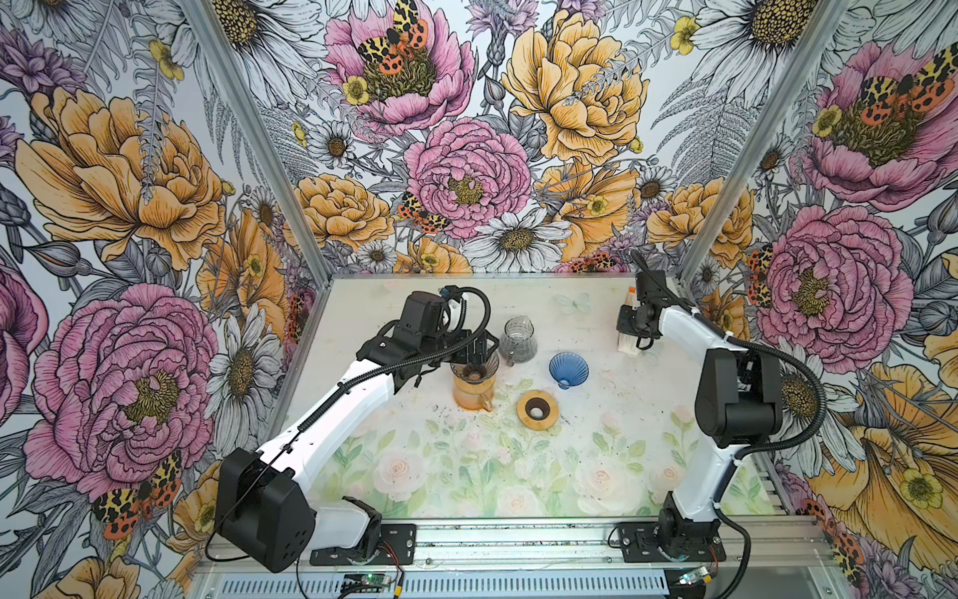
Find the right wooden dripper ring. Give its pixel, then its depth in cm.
(538, 425), 89.2 cm
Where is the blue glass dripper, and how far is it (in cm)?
(568, 369), 97.5 cm
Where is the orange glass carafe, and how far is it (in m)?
(467, 396), 0.894 m
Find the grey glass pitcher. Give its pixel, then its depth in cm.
(522, 346), 98.9 cm
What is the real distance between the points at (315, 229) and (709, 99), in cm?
108.9
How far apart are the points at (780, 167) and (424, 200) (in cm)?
87.7
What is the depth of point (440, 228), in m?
1.139
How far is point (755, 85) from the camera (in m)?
0.848
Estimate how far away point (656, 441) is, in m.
0.900
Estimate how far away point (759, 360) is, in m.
0.530
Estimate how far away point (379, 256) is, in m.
1.221
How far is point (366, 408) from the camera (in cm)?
52.2
